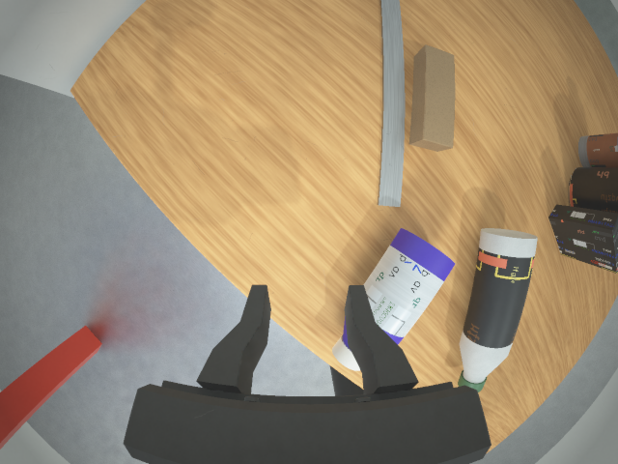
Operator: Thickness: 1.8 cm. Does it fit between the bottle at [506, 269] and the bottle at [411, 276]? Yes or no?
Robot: Yes.
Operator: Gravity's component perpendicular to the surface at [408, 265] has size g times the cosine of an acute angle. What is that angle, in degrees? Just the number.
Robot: 40
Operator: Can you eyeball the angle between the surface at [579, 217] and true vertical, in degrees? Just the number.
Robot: 0
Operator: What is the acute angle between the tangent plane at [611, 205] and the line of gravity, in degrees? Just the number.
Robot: 0
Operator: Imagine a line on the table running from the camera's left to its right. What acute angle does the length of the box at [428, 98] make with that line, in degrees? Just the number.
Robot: 83
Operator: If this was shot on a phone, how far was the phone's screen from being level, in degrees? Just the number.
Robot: 10
